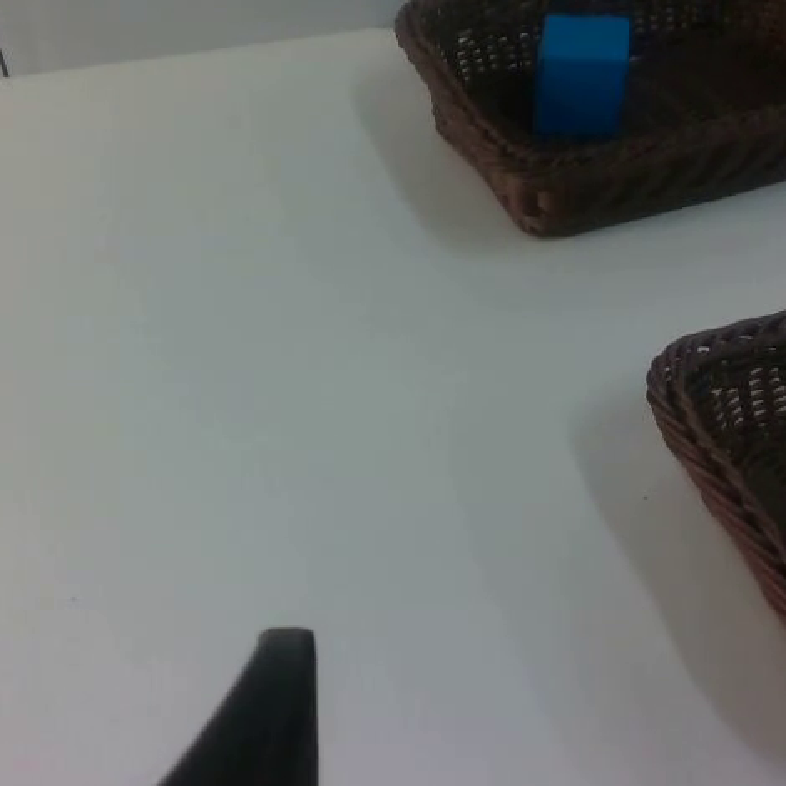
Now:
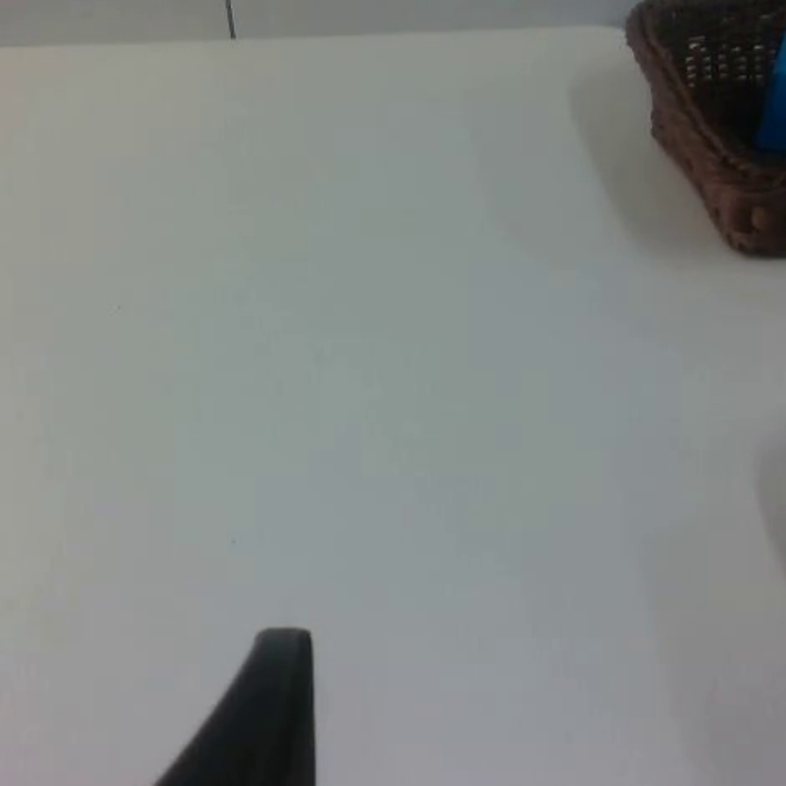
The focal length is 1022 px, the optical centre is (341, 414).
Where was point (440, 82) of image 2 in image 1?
[225, 100]
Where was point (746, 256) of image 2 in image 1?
[538, 238]
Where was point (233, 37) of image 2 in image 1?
[6, 75]
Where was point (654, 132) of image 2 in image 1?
[439, 129]
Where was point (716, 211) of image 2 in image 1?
[505, 198]
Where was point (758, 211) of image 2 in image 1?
[542, 194]
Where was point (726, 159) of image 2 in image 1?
[504, 148]
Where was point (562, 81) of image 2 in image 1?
[345, 86]
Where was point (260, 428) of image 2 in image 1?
[84, 477]
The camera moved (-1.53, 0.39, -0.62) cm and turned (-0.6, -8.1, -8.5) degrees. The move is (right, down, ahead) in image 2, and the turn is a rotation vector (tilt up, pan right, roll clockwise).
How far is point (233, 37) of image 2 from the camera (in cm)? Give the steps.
Same point in image 1: (6, 75)
Lens distortion: small
Without the rotation = (6, 75) rotated by (0.6, 8.1, 8.5) degrees = (211, 40)
Disparity in x = 211 - 233 = -22 px
Pixels from centre = 211 - 341 = -130 px
Depth = (focal length · move right - pixels from centre · move ahead) / disparity = (1022 · (-1.53) - (-130) · (-0.62)) / (-22) = (-1563.66 - 80.6) / (-22) = -1644.26 / (-22) = 74.7 cm
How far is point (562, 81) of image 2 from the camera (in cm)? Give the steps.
Same point in image 1: (345, 86)
Lens distortion: small
Without the rotation = (345, 86) rotated by (0.6, 8.1, 8.5) degrees = (541, 85)
Disparity in x = 541 - 562 = -21 px
Pixels from centre = 541 - 341 = 200 px
Depth = (focal length · move right - pixels from centre · move ahead) / disparity = (1022 · (-1.53) - 200 · (-0.62)) / (-21) = (-1563.66 - (-124)) / (-21) = -1439.66 / (-21) = 68.6 cm
